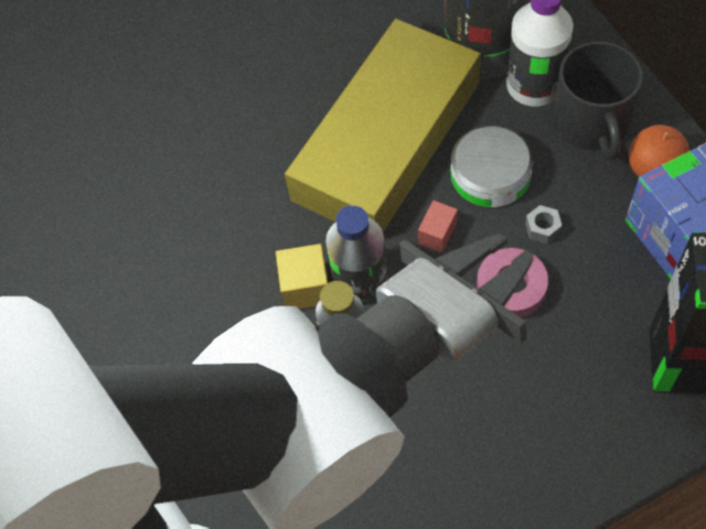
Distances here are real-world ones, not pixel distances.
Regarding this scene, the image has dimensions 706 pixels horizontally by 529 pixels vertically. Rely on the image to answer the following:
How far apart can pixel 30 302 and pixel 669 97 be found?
81.4 centimetres

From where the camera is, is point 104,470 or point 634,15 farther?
point 634,15

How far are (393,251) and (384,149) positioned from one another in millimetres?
106

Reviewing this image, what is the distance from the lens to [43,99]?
1198 mm

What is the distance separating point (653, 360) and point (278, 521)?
48.1 centimetres

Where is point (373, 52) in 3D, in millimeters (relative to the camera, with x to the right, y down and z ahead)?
(22, -231, 1130)

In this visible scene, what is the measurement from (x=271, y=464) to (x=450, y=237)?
49.2 centimetres

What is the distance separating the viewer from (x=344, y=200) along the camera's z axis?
1044 mm

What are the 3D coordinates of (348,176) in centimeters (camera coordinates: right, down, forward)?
(-0.5, -8.9, 105.7)

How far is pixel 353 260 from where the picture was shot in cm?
96.9

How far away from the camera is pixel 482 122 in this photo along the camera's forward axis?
3.746ft

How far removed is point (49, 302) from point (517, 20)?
56.3 cm

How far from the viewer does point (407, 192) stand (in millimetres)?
1102

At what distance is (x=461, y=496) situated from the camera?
0.95 m

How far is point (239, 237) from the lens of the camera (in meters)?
1.09

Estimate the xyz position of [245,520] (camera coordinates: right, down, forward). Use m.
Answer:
(-0.098, 0.234, 0.953)

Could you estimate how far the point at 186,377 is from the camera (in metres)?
0.60

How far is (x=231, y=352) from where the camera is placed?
0.67 metres

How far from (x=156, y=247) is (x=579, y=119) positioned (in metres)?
0.46
